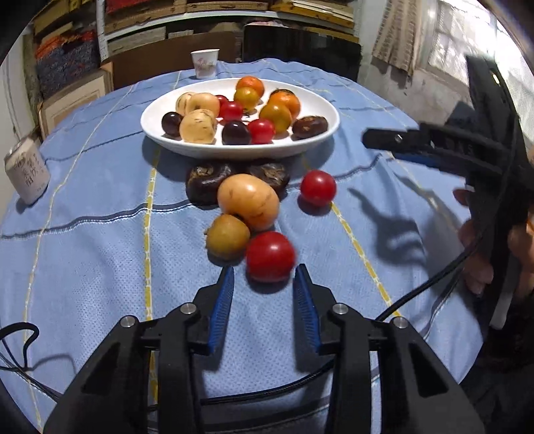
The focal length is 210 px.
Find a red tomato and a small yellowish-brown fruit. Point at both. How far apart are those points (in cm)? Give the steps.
Red tomato: at (269, 256), depth ≈ 11.3 cm
Small yellowish-brown fruit: at (228, 237), depth ≈ 12.3 cm
Offset across the image ≈ 2.7 cm
Depth offset = 12.3 - 11.3 = 1.0 cm
Total distance = sqrt(offset across the image^2 + depth offset^2) = sqrt(2.7^2 + 1.0^2) = 2.9 cm
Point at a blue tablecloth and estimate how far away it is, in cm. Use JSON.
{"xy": [99, 253], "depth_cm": 12.6}
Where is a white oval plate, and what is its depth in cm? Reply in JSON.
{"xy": [320, 103], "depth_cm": 26.5}
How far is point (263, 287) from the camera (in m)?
0.125
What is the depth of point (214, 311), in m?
0.076
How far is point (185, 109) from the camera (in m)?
0.236
